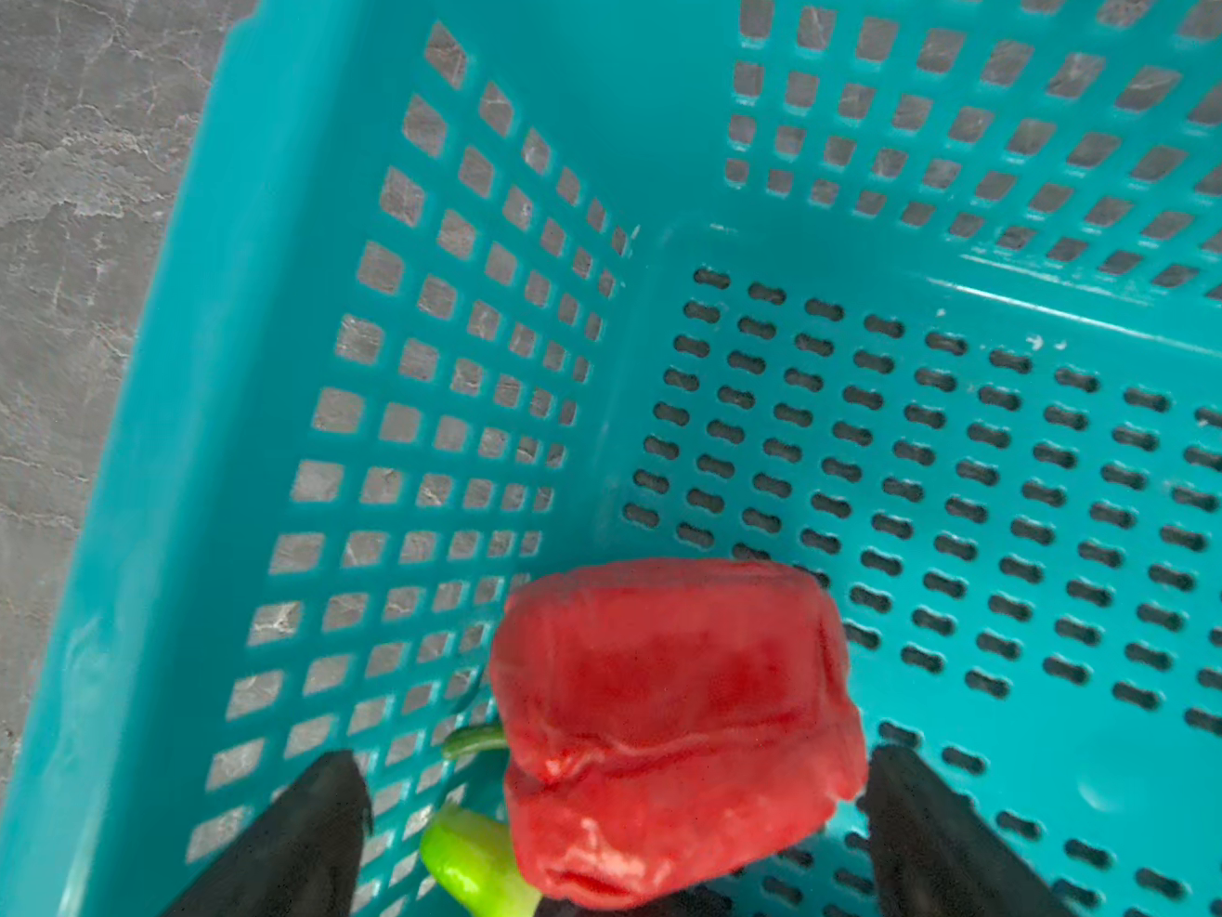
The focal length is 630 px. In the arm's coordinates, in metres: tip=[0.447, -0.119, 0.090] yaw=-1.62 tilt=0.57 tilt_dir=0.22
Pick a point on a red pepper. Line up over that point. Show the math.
Red pepper: pixel (667, 668)
Spot straight below the gripper: (614, 743)
Offset right in the image ≈ 0.009 m
Offset up in the image ≈ 0.012 m
Image right, in the arm's axes = (cos(yaw), sin(yaw)) = (cos(-1.62), sin(-1.62)) = (-0.049, -0.999)
Image up, in the arm's axes = (-sin(yaw), cos(yaw)) = (0.999, -0.049)
Move = offset right × image right + offset up × image up = 0.009 × (-0.049, -0.999) + 0.012 × (0.999, -0.049) = (0.012, -0.010) m
Goal = tip + move = (0.447, -0.119) + (0.012, -0.010) = (0.459, -0.129) m
Distance to move = √(0.012² + (-0.010)²) = 0.016 m
Already lined up (within 0.02 m)? 0.016 < 0.02, so yes
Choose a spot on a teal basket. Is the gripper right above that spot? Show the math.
Teal basket: pixel (902, 239)
Spot straight below the gripper: (614, 743)
Offset right in the image ≈ 0.065 m
Offset up in the image ≈ 0.099 m
Image right, in the arm's axes = (cos(yaw), sin(yaw)) = (cos(-1.62), sin(-1.62)) = (-0.049, -0.999)
Image up, in the arm's axes = (-sin(yaw), cos(yaw)) = (0.999, -0.049)
Move = offset right × image right + offset up × image up = 0.065 × (-0.049, -0.999) + 0.099 × (0.999, -0.049) = (0.096, -0.070) m
Goal = tip + move = (0.447, -0.119) + (0.096, -0.070) = (0.543, -0.189) m
Distance to move = √(0.096² + (-0.070)²) = 0.119 m
Lined up (within 0.02 m)? 0.119 ≥ 0.02, so no
